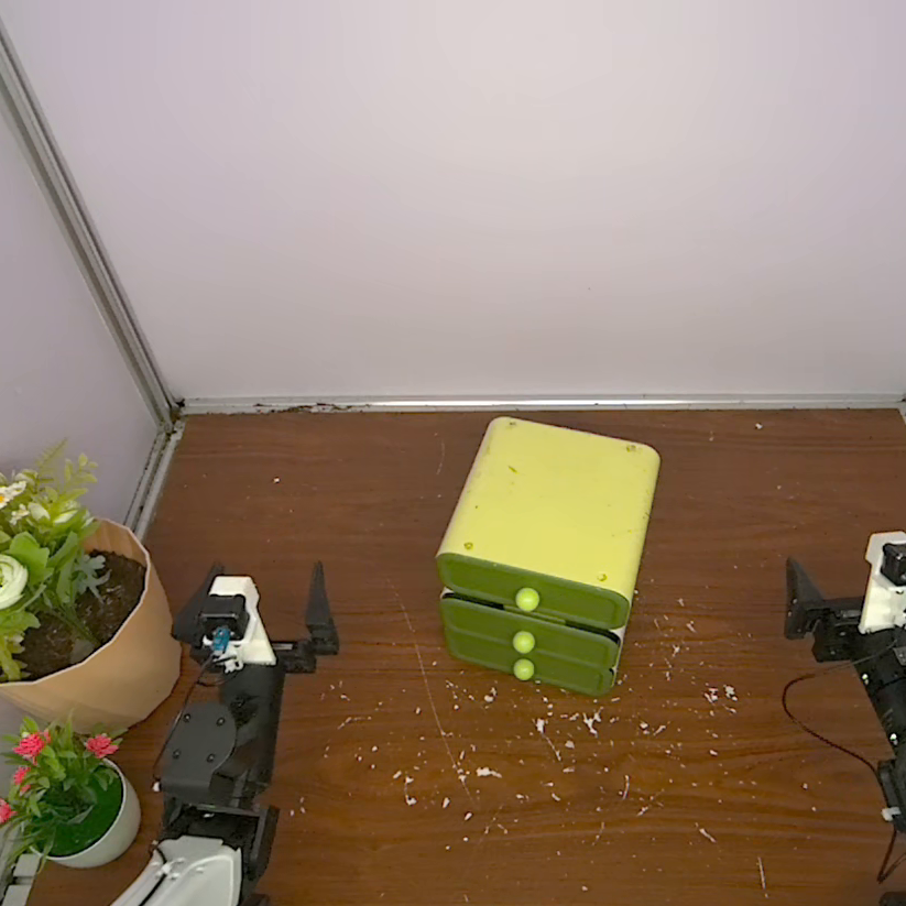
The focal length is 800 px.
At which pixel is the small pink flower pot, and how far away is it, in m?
(73, 798), 0.784 m
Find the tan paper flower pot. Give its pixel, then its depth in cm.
(102, 662), 77.7 cm
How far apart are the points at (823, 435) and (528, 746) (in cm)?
67.5
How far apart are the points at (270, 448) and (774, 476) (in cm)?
75.3
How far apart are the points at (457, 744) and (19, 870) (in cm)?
48.0
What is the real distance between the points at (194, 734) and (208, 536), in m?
0.54
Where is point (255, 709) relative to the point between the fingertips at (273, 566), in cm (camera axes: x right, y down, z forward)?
0.9, 11.5, -8.6
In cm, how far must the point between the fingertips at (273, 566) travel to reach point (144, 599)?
15.2
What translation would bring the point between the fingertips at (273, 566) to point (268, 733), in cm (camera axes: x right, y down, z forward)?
1.9, 13.7, -8.3
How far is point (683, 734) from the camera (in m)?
0.90
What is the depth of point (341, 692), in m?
0.94
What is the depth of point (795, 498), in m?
1.12
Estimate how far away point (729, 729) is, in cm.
90.3
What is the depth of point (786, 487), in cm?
113.8
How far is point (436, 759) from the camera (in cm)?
88.9
